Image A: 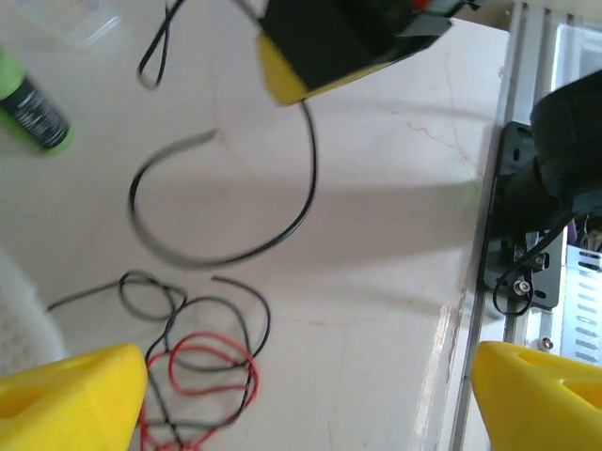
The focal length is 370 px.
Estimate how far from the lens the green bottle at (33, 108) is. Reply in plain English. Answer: Depth: 33.3 centimeters.
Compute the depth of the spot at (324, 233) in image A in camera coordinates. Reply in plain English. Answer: About 35.7 centimeters from the camera.
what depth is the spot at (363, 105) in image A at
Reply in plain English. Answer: Close to 41.9 centimeters.
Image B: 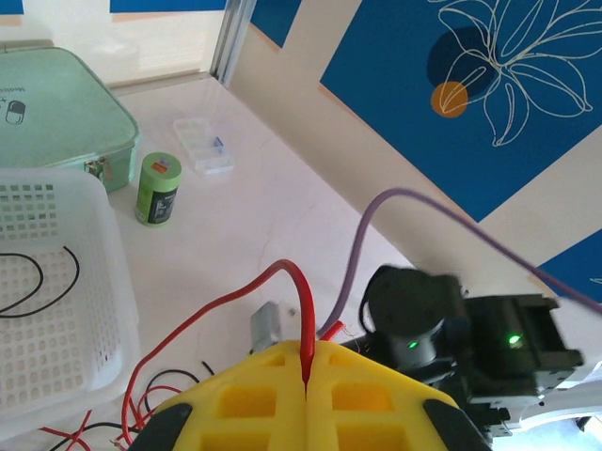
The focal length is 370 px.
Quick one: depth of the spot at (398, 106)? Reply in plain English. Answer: That's 67.7 centimeters.
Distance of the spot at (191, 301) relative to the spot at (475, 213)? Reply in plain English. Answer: My estimate is 51.5 centimeters.
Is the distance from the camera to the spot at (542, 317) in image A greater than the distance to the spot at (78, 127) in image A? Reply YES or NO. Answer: NO
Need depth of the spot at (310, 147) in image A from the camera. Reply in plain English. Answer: About 39.4 centimeters from the camera.
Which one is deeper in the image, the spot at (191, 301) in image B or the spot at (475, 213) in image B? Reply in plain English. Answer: The spot at (475, 213) in image B, it's more distant.
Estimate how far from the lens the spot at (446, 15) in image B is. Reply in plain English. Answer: About 57.4 centimeters from the camera.
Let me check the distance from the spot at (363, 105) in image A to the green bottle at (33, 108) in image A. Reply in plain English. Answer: The distance is about 32.7 centimeters.
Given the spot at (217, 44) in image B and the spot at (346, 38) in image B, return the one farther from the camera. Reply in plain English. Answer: I'd go with the spot at (217, 44) in image B.
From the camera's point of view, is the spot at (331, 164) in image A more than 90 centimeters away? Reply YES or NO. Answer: NO
